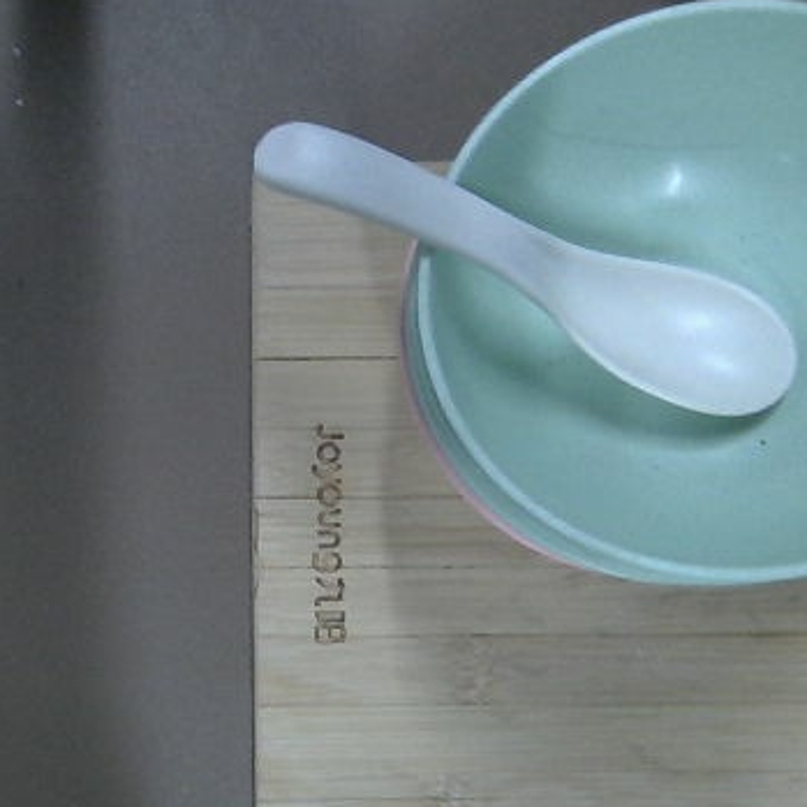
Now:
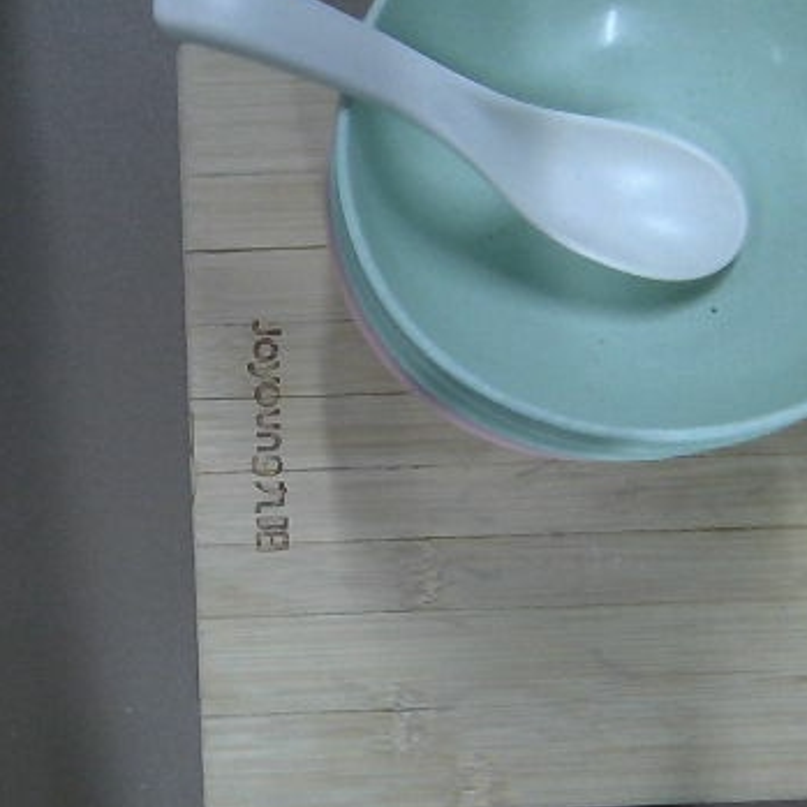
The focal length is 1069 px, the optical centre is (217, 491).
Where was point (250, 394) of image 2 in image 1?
[313, 494]
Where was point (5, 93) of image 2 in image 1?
[89, 204]
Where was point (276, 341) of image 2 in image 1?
[338, 444]
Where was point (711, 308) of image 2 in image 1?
[760, 441]
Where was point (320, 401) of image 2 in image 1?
[379, 502]
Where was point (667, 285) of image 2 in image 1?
[718, 419]
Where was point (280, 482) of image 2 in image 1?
[339, 578]
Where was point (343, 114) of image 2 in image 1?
[424, 260]
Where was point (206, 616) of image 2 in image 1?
[265, 703]
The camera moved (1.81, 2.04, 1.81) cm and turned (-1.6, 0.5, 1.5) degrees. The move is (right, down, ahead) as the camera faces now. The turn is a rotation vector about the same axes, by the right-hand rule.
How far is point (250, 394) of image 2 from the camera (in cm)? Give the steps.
In image 1: (313, 494)
Lens distortion: small
With the camera's turn undone = (313, 494) rotated by (1.6, -0.5, -1.5) degrees = (303, 462)
Shift in y = 462 − 394 = 68 px
Pixels from centre = 462 − 491 = -29 px
Depth = (focal length × move down − pixels from centre × move ahead) / shift = (1069 × 2.04 − (-29) × 1.81) / 68 = (2180.76 − (-52.49)) / 68 = 2233.25 / 68 = 32.8 cm
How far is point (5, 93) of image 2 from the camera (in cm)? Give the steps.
In image 1: (89, 204)
Lens distortion: small
With the camera's turn undone = (89, 204) rotated by (1.6, -0.5, -1.5) degrees = (71, 175)
Shift in y = 175 − 93 = 82 px
Pixels from centre = 175 − 491 = -316 px
Depth = (focal length × move down − pixels from centre × move ahead) / shift = (1069 × 2.04 − (-316) × 1.81) / 82 = (2180.76 − (-571.96)) / 82 = 2752.72 / 82 = 33.6 cm
